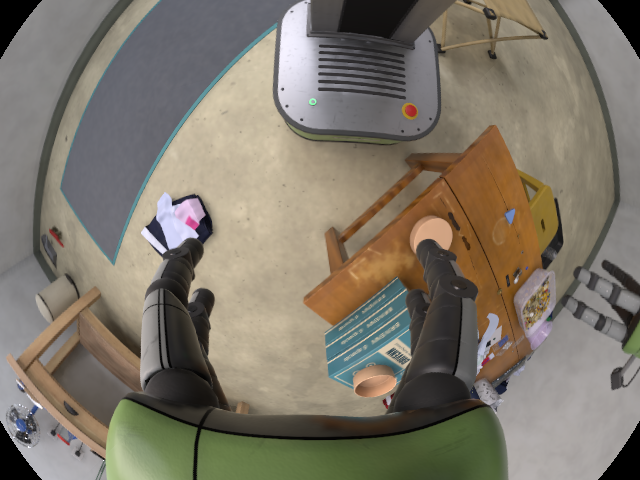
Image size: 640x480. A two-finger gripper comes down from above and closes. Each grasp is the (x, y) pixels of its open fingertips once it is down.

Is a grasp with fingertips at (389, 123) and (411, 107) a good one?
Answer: No

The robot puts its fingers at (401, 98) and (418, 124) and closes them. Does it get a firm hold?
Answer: Yes

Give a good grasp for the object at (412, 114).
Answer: [[405, 101], [416, 120]]

